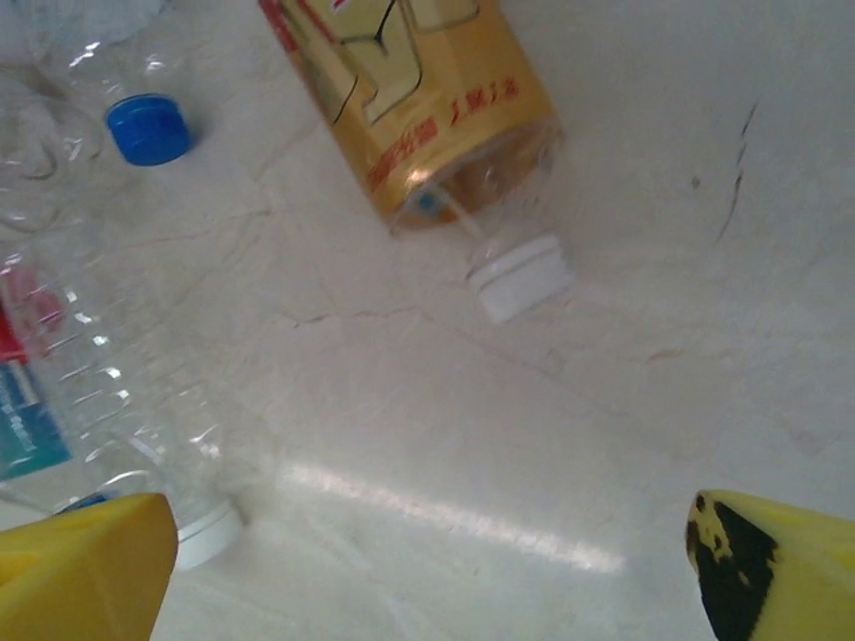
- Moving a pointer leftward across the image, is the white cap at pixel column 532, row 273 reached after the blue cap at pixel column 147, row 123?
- no
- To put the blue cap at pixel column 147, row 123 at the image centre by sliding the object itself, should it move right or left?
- right
